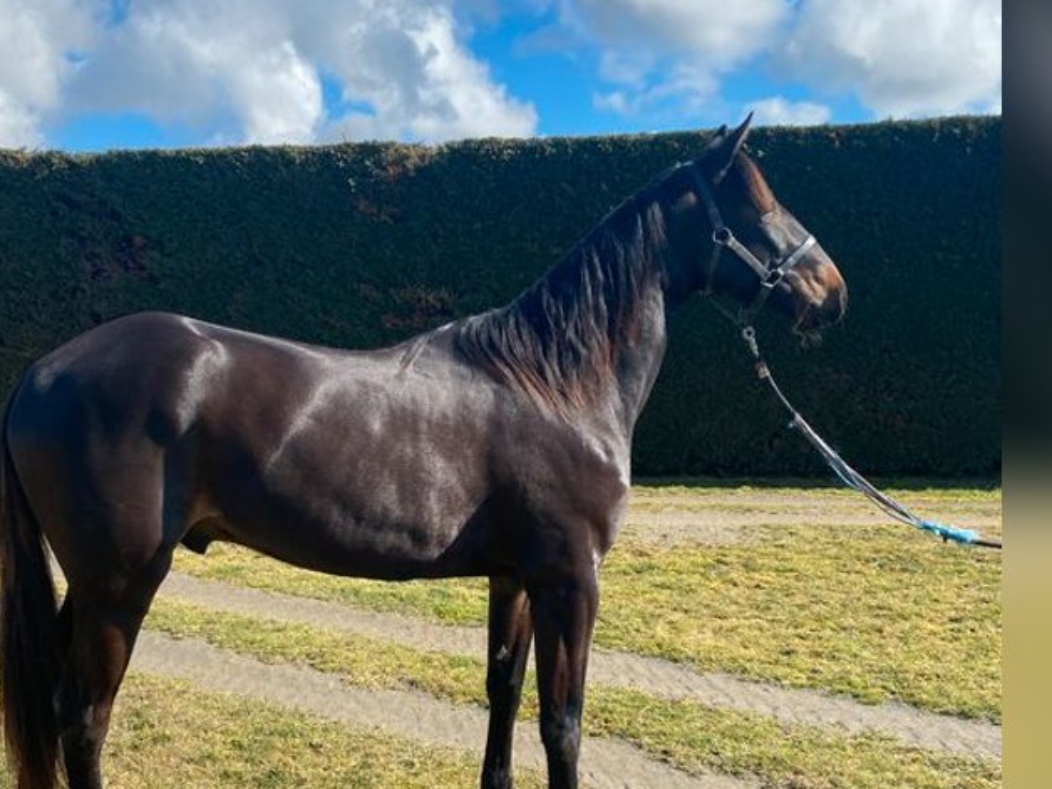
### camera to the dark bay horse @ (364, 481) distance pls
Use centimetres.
Around 316.7 cm.

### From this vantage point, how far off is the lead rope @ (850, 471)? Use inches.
Around 137.9 in.

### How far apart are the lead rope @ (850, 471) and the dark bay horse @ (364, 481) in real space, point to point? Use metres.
Around 1.416 m.

